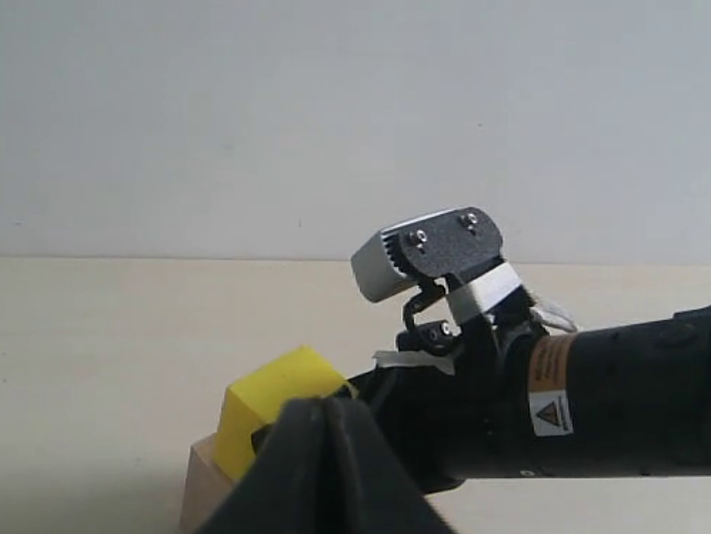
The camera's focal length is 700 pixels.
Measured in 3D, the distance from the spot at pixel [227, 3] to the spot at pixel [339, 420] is 498 mm.
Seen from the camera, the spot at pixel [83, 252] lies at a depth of 638 mm.
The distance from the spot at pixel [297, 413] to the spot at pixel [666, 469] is 220 mm.
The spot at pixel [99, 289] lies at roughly 610 mm from the camera.
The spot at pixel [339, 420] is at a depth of 106 mm.
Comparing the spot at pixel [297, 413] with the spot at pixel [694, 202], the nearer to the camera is the spot at pixel [297, 413].
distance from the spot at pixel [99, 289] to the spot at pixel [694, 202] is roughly 650 mm
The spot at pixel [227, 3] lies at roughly 539 mm from the camera.
